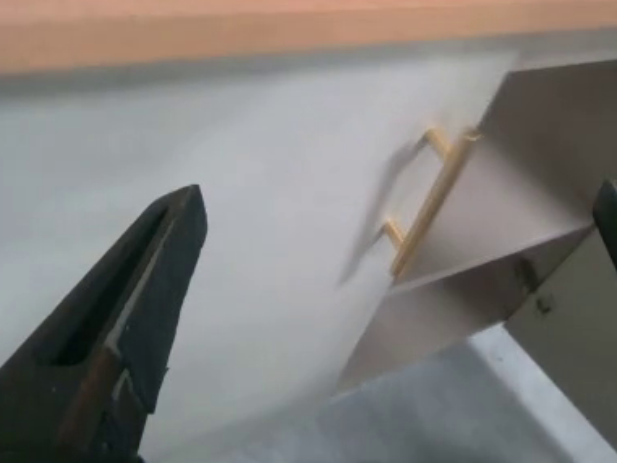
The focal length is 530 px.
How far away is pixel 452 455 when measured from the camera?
0.89 metres

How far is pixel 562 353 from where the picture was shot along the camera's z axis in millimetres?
863

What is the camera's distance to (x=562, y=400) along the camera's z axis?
3.269 ft

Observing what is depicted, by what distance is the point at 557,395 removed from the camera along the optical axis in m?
1.00

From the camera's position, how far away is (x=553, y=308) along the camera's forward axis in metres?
0.85

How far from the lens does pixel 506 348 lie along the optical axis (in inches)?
40.22

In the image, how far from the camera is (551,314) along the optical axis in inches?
33.55
